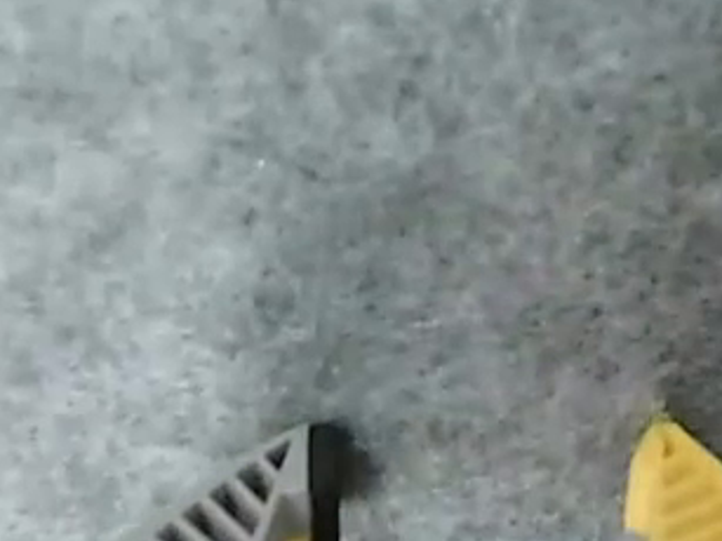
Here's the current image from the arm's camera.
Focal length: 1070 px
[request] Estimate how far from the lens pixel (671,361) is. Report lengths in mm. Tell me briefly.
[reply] Looking through the camera, pixel (671,361) is about 112 mm away.
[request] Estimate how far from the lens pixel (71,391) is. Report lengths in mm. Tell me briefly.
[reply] Looking through the camera, pixel (71,391) is about 113 mm away.
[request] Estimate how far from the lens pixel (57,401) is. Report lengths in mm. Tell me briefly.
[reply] Looking through the camera, pixel (57,401) is about 113 mm away.
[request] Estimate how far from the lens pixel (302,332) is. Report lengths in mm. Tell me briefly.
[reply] Looking through the camera, pixel (302,332) is about 110 mm away.
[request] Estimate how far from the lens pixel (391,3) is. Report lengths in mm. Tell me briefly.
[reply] Looking through the camera, pixel (391,3) is about 95 mm away.
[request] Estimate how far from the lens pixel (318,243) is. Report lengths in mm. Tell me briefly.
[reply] Looking through the camera, pixel (318,243) is about 105 mm away.
